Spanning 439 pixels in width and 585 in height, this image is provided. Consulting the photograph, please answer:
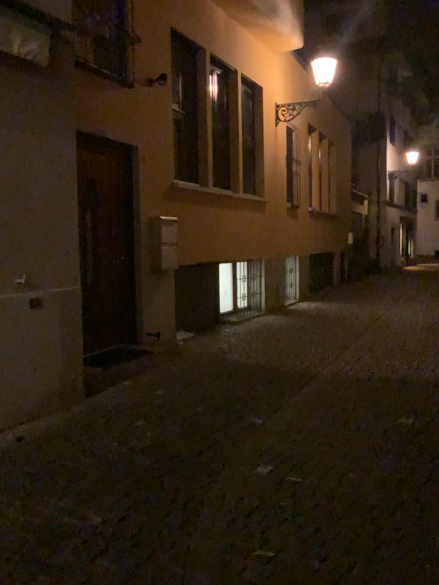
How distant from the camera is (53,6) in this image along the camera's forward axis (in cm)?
448

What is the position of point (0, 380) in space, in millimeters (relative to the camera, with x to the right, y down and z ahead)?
(-1576, 634, 4257)

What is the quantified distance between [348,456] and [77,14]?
163 inches

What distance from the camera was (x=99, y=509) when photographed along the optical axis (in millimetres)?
3154

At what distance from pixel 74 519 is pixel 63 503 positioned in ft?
0.63

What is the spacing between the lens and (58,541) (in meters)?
2.84

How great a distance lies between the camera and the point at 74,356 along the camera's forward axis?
16.5ft

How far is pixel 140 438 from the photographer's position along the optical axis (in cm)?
418

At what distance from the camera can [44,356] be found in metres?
4.65

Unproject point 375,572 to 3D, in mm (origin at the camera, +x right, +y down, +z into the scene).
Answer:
(679, 1214, 2566)

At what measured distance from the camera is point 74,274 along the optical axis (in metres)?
5.00

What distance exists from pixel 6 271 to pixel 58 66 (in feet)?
5.56

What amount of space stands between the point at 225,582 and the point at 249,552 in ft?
0.79

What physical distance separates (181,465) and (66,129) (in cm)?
284

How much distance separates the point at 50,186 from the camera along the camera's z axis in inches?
183

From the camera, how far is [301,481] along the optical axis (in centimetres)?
347

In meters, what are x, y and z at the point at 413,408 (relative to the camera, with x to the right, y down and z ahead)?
(1.56, 0.93, 4.67)
